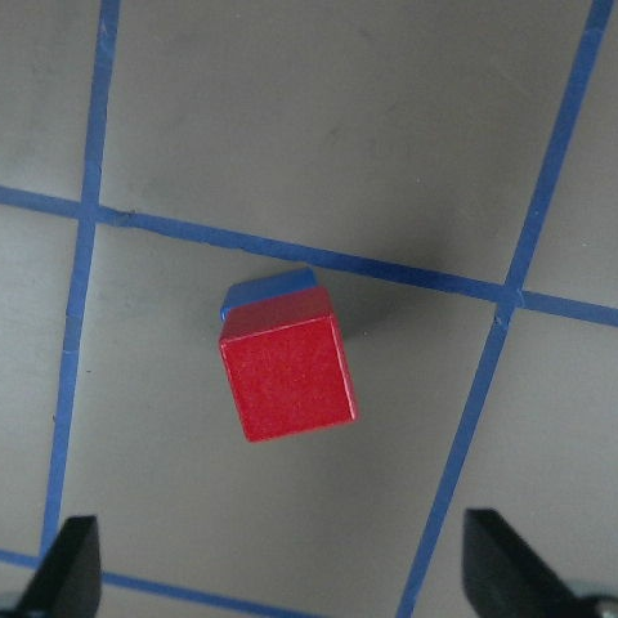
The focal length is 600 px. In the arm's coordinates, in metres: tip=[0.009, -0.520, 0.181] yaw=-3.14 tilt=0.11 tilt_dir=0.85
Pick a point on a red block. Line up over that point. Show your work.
Red block: at (280, 344)
Where the gripper would land: (278, 405)
Gap right in the image ≈ 0.001 m
Gap up in the image ≈ 0.027 m
Image right, in the arm's axes = (cos(yaw), sin(yaw)) = (cos(-3.14), sin(-3.14)) = (-1.000, -0.002)
Image up, in the arm's axes = (-sin(yaw), cos(yaw)) = (0.002, -1.000)
Move = gap right * image right + gap up * image up = 0.001 * (-1.000, -0.002) + 0.027 * (0.002, -1.000) = (-0.001, -0.027) m
New position = tip + move = (0.009, -0.520) + (-0.001, -0.027) = (0.008, -0.547) m
Distance to move = sqrt((-0.001)^2 + (-0.027)^2) = 0.027 m
Lined up to begin with (within 0.02 m)? 0.027 >= 0.02, so no
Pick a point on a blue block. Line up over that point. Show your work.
Blue block: at (265, 289)
Where the gripper would land: (278, 405)
Gap right in the image ≈ -0.006 m
Gap up in the image ≈ 0.039 m
Image right, in the arm's axes = (cos(yaw), sin(yaw)) = (cos(-3.14), sin(-3.14)) = (-1.000, -0.002)
Image up, in the arm's axes = (-sin(yaw), cos(yaw)) = (0.002, -1.000)
Move = gap right * image right + gap up * image up = -0.006 * (-1.000, -0.002) + 0.039 * (0.002, -1.000) = (0.006, -0.039) m
New position = tip + move = (0.009, -0.520) + (0.006, -0.039) = (0.015, -0.559) m
Distance to move = sqrt(0.006^2 + (-0.039)^2) = 0.039 m
Lined up to begin with (within 0.02 m)? 0.039 >= 0.02, so no
